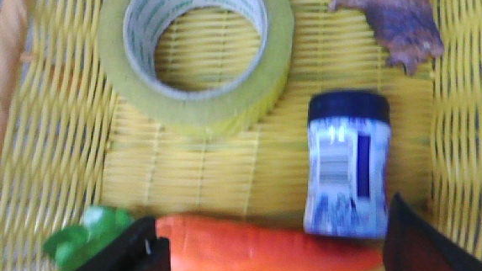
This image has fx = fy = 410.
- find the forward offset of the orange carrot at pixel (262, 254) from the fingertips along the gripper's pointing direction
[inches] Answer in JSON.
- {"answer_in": 3.6}
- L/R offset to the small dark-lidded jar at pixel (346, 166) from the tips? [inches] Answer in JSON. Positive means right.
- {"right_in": 1.6}
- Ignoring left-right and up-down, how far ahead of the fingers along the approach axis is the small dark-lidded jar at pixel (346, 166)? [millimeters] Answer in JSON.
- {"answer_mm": 106}
